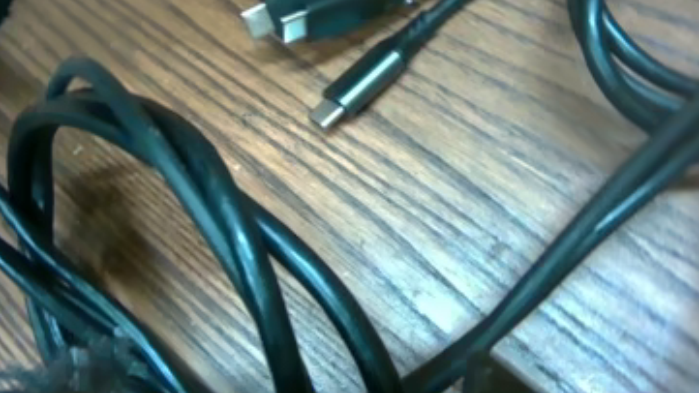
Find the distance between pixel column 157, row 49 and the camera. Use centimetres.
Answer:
18.2
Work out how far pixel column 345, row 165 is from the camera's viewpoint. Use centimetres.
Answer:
16.4
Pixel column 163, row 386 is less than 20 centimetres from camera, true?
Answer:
Yes.
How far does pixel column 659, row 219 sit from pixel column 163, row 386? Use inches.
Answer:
4.8
